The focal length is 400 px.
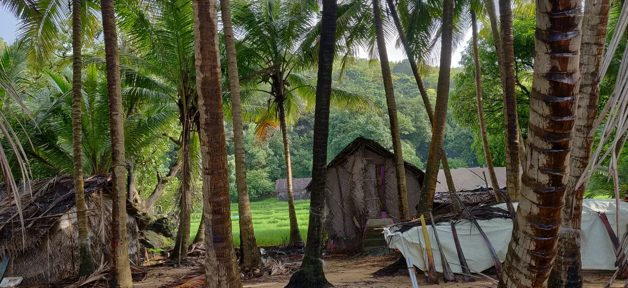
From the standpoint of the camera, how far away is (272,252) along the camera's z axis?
12.9 m

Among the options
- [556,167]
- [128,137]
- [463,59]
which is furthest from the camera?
[463,59]

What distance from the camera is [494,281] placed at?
5285 mm

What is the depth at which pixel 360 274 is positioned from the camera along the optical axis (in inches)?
342

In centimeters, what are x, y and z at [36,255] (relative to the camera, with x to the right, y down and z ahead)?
(-660, 265, 948)

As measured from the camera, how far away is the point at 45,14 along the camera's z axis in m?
9.66

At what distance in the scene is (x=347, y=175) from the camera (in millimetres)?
14508

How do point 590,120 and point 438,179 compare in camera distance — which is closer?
point 590,120

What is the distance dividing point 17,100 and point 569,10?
3.04 metres

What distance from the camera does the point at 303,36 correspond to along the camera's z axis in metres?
13.3

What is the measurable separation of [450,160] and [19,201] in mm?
39876

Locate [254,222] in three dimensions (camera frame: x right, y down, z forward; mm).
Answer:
(-3852, 5048, 25656)

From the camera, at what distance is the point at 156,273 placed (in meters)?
10.8

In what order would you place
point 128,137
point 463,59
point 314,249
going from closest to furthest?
point 314,249
point 128,137
point 463,59

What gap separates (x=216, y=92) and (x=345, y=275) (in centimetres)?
570

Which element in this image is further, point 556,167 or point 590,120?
point 590,120

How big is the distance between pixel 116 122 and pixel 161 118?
8218 millimetres

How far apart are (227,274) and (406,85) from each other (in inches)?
1891

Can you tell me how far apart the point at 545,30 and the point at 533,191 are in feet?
3.19

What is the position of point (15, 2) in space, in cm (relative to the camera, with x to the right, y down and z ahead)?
(-663, -315, 886)

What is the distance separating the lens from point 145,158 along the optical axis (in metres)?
18.1

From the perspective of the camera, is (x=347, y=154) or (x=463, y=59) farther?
(x=463, y=59)

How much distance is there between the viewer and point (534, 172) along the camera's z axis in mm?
2463
